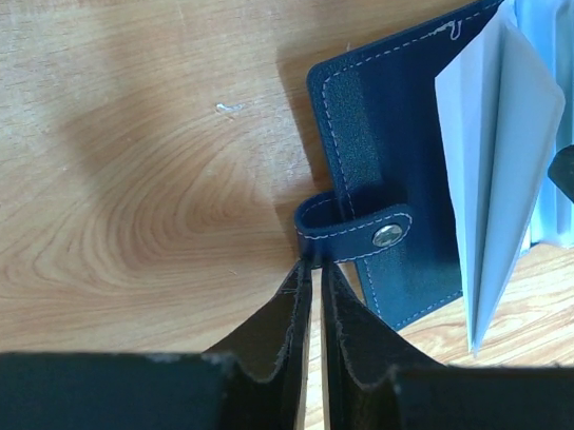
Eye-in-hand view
1. Who's closer to the camera, the surface at <53, 190> or the surface at <289, 204>?
the surface at <53, 190>
2. Judging from the image, how far is the surface at <519, 171> from the surface at <289, 204> in cm?
6.8 cm
3. Let me know the depth of the surface at <6, 94>. Give it in cm.
10.9 cm
4. What is the depth value of the surface at <173, 1> in cm?
11.2 cm
5. what is distance of the surface at <551, 119> to the camera
Give it in cm.
11.4 cm
6. In this picture, how far from the camera is the surface at <140, 193> in cm?
12.8 cm
7. How far does the camera sit from the surface at <519, 171> in cm?
12.3 cm
